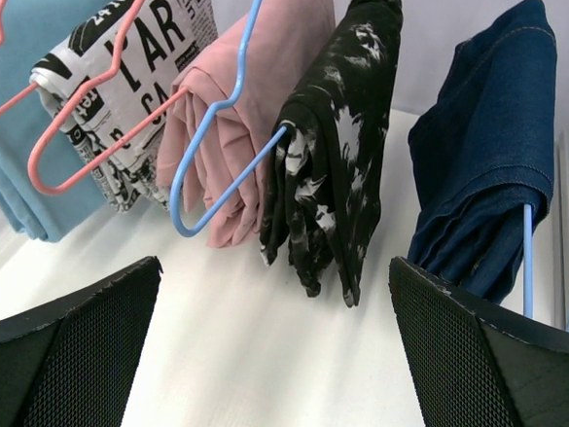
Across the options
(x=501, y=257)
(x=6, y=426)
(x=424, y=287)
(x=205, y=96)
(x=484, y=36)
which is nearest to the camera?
(x=6, y=426)

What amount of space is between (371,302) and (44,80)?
42.3cm

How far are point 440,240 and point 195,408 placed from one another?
0.327 metres

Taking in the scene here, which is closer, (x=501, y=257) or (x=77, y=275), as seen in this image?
(x=501, y=257)

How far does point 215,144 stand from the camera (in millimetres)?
333

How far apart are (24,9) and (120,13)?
10.0 cm

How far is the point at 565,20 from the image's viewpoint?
1.685 feet

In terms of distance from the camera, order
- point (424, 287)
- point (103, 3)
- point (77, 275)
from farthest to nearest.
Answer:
point (77, 275) > point (103, 3) > point (424, 287)

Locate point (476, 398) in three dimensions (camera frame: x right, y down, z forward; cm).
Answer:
(4.3, 4.2, 8.5)

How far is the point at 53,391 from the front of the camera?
0.080m

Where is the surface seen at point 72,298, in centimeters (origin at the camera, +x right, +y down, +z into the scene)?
(-5.6, 2.2, 10.0)

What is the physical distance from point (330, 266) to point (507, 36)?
0.326 meters

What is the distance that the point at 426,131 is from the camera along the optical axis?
1.319ft

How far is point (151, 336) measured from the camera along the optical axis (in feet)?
1.563

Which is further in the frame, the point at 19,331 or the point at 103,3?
the point at 103,3

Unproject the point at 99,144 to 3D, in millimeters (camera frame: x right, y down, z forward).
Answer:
(-189, -71, 385)

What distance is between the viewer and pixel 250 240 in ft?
1.800

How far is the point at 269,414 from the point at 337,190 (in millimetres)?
273

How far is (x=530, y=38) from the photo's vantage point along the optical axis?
0.288 meters

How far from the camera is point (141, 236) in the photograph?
0.559 metres

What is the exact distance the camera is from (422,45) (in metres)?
0.607

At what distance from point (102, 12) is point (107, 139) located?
11.6 centimetres
